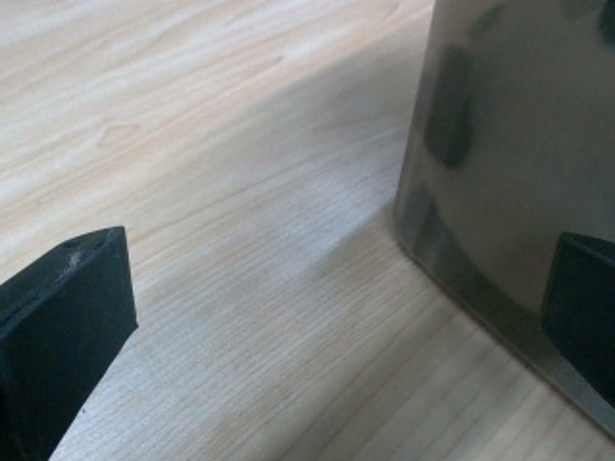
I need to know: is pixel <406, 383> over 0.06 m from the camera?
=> Yes
